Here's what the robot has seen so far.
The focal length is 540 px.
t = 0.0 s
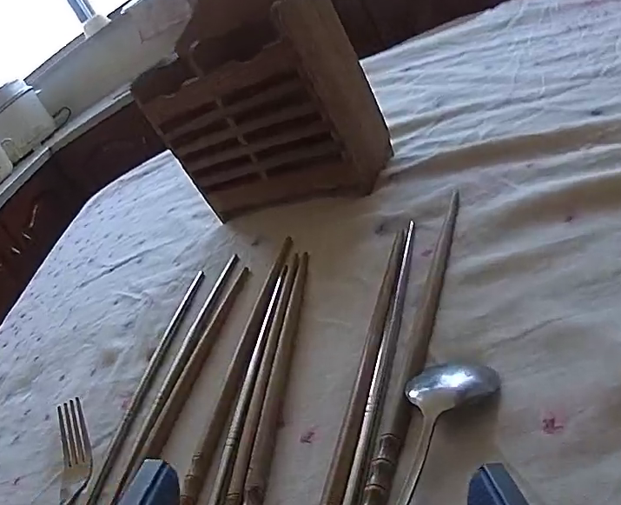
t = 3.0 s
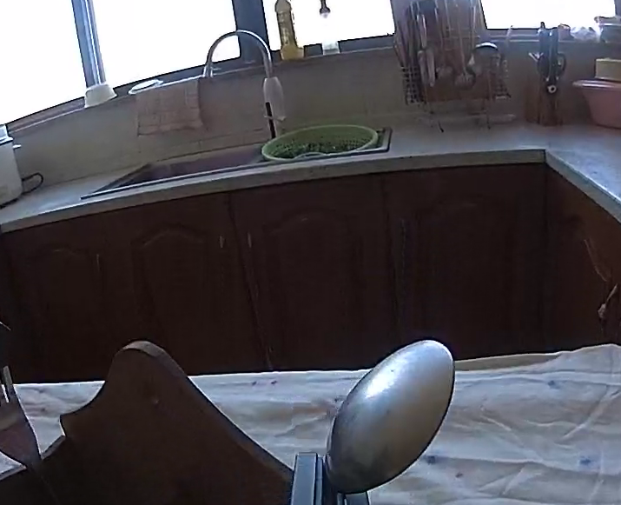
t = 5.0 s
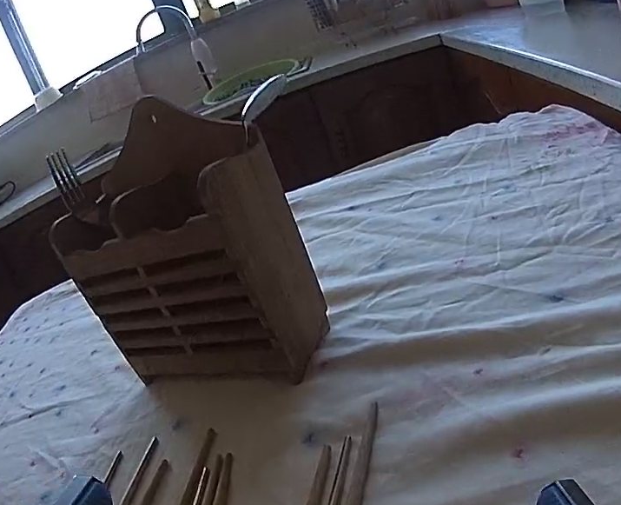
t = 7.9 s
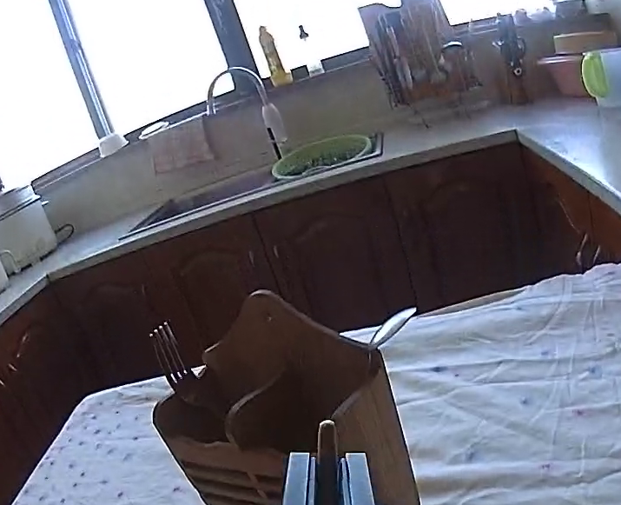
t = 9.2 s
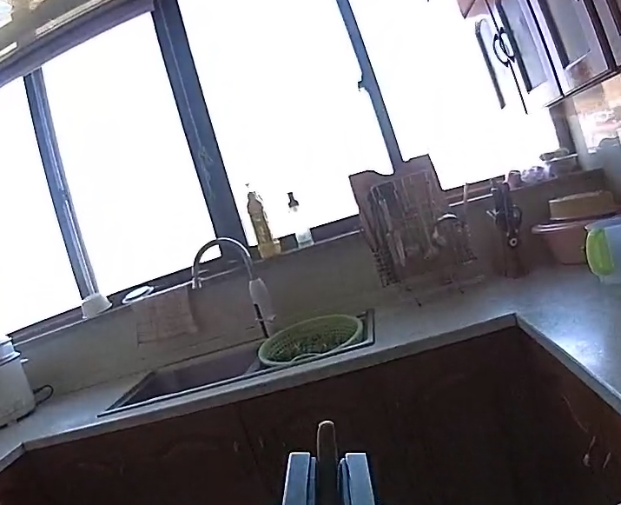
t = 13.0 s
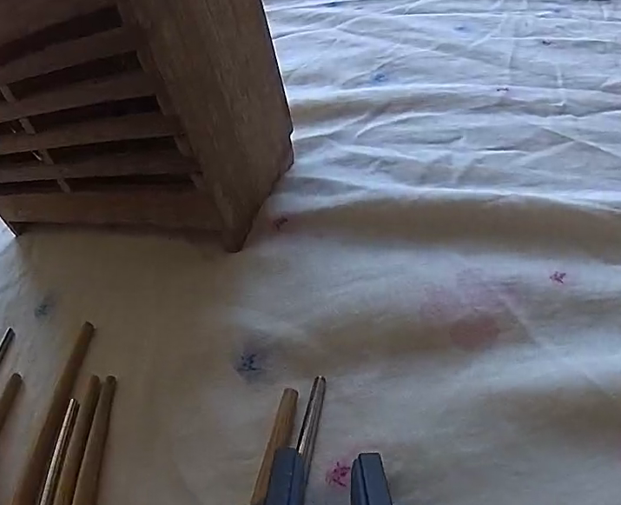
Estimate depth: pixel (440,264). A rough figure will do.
Approximately 16 cm
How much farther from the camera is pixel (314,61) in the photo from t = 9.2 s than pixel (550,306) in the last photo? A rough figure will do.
180 cm
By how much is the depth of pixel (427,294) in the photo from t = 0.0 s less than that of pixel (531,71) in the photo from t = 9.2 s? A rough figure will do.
109 cm
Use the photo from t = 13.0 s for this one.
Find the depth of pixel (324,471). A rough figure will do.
Approximately 13 cm
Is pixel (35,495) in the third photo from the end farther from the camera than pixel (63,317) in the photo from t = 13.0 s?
Yes
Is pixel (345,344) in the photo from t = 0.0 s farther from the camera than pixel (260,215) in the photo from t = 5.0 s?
No
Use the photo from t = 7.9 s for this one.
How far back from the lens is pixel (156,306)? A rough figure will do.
Approximately 154 cm
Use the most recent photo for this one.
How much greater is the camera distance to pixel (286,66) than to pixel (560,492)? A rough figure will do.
Approximately 19 cm
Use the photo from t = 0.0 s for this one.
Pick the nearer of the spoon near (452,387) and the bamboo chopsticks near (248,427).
The spoon
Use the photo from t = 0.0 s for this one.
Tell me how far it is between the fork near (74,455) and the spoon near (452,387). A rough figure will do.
Approximately 22 cm
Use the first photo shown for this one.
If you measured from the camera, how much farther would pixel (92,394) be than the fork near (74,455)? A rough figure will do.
Approximately 4 cm
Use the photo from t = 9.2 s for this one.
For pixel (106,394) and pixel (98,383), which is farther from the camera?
Pixel (98,383)
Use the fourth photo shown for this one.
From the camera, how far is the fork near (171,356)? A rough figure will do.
Approximately 37 cm
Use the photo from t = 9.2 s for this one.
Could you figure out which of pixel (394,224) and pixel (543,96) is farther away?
Pixel (394,224)
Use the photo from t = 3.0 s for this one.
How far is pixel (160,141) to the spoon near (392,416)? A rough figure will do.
Approximately 181 cm
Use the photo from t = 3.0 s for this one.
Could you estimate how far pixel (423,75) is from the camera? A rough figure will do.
Approximately 139 cm
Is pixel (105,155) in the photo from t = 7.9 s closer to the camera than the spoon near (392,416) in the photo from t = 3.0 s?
No
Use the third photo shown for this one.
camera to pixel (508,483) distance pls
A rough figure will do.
Approximately 20 cm
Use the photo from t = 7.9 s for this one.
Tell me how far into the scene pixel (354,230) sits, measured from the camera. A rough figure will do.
Approximately 139 cm
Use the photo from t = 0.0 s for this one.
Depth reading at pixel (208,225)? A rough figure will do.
Approximately 44 cm
